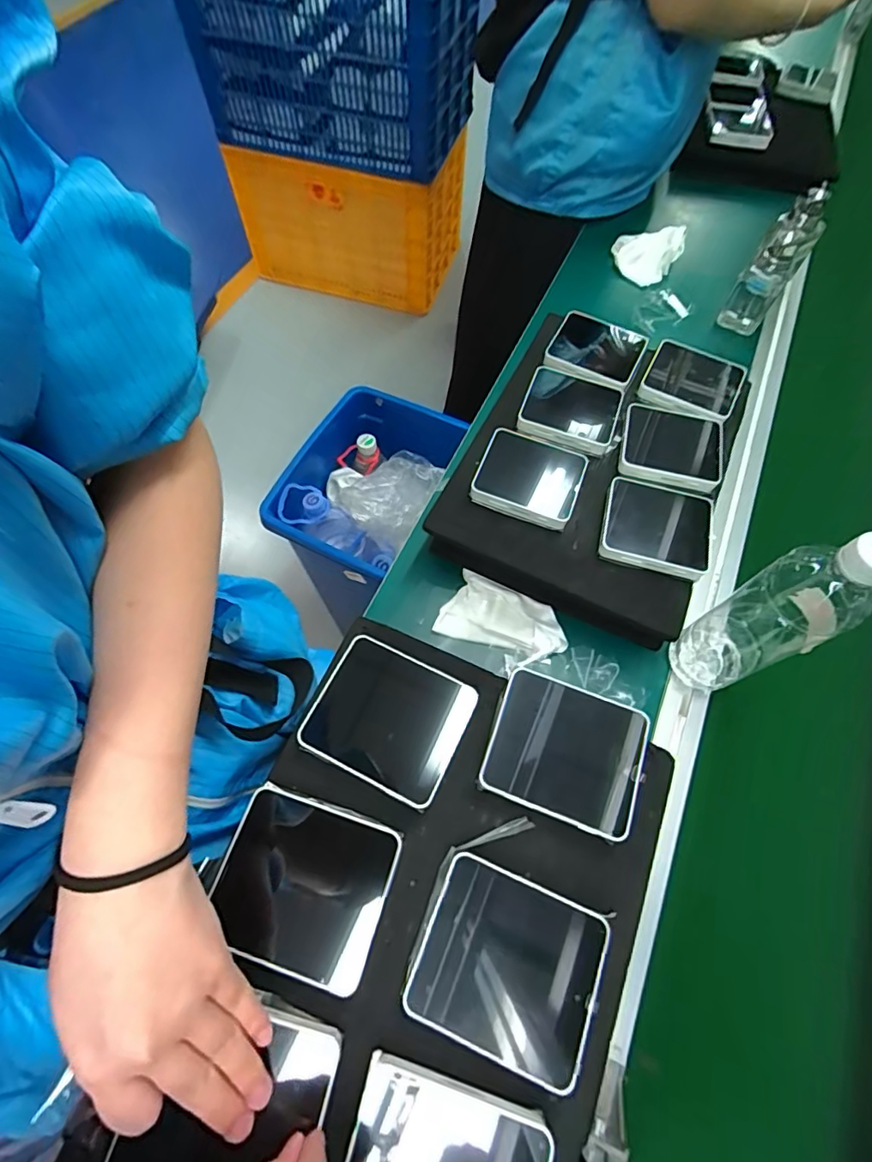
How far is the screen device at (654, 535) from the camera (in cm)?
48.7
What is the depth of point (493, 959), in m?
0.287
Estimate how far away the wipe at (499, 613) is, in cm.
51.8
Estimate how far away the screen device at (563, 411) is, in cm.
54.5
